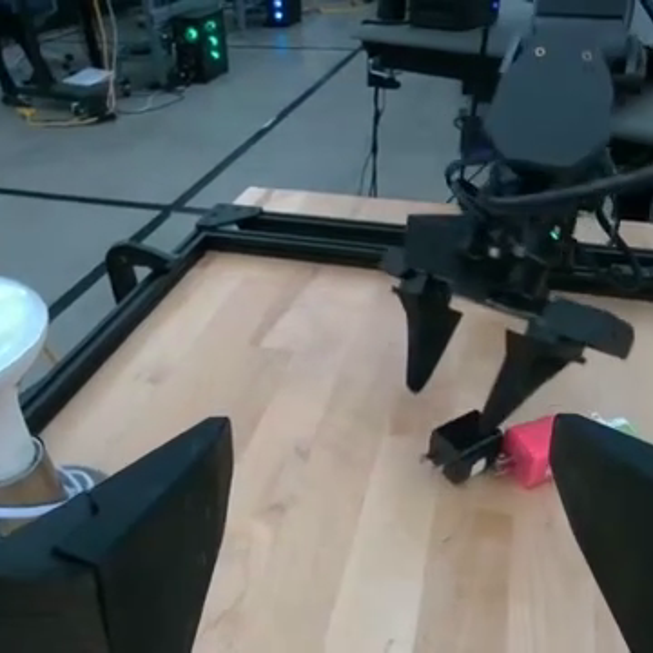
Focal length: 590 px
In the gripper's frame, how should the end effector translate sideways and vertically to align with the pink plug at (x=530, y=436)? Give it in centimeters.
Right by 12cm; down by 14cm

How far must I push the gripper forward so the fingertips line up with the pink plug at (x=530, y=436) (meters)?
0.25m

